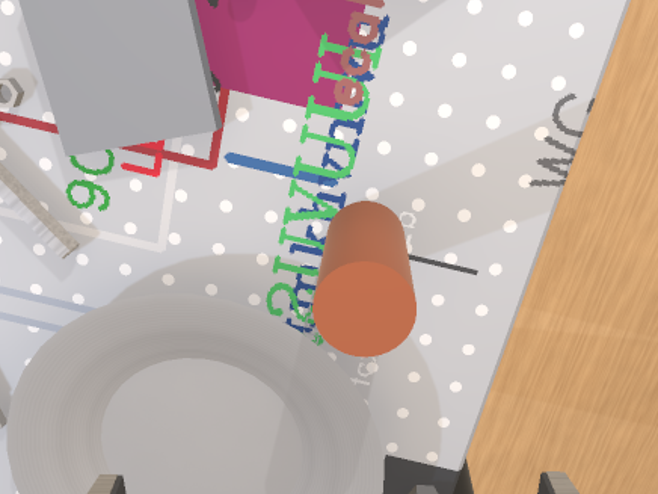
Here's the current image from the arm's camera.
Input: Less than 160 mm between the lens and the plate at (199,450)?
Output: No
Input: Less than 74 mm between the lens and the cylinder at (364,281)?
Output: No
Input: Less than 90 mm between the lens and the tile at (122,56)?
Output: No
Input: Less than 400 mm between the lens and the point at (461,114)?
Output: Yes
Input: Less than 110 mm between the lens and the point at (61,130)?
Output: No
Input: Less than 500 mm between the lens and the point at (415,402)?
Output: Yes
